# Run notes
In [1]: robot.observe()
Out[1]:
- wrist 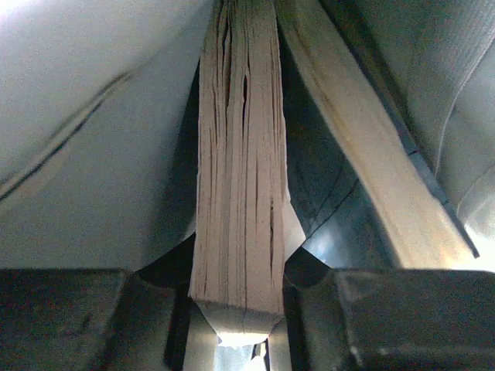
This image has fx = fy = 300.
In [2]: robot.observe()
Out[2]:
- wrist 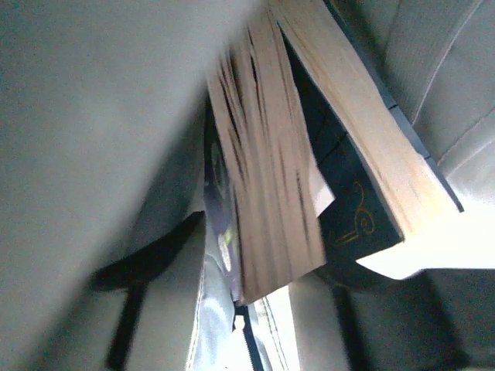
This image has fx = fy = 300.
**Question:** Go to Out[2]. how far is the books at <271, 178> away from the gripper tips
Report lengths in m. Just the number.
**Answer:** 0.062

